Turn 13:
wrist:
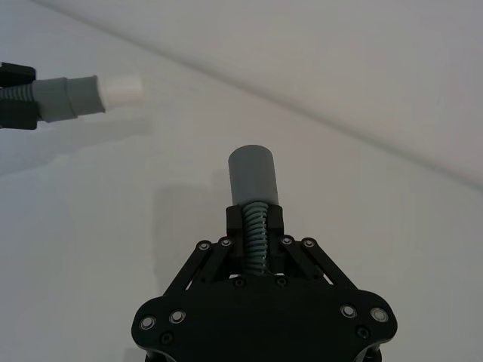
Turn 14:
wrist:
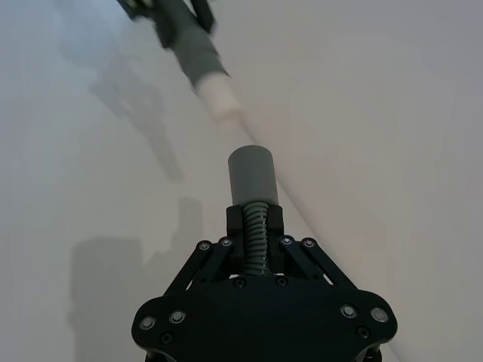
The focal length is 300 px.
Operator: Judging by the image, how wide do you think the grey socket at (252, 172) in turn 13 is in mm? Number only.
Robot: 26
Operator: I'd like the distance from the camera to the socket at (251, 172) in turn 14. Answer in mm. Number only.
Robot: 165
